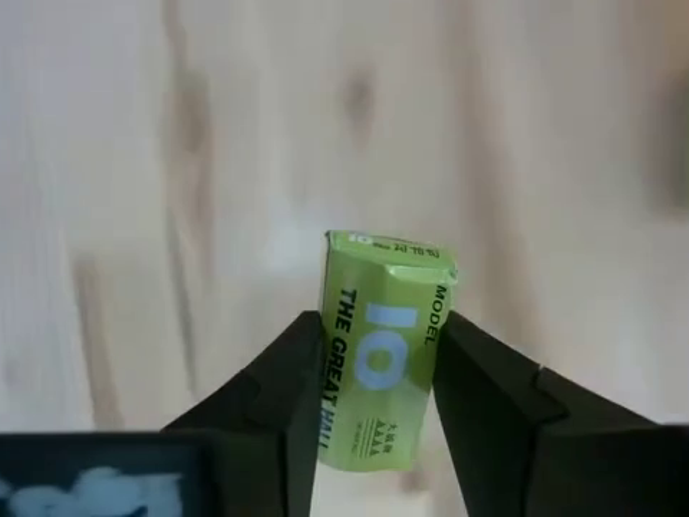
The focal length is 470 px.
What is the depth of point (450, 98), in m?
0.175
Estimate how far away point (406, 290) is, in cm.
8.6
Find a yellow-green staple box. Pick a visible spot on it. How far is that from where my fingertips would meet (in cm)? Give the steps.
Where the fingertips would meet: pixel (386, 335), depth ≈ 10.9 cm
Yellow-green staple box: pixel (392, 275), depth ≈ 8.5 cm
Ahead = object depth - fingertip depth = 8.5 - 10.9 = -2.4 cm
Right of the fingertips ≈ -0.1 cm
Down from the fingertips ≈ -1.5 cm
Distance = √(ahead² + right² + down²) = √((-2.4)² + (-0.1)² + (-1.5)²) = 2.8 cm
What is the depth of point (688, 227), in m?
0.170
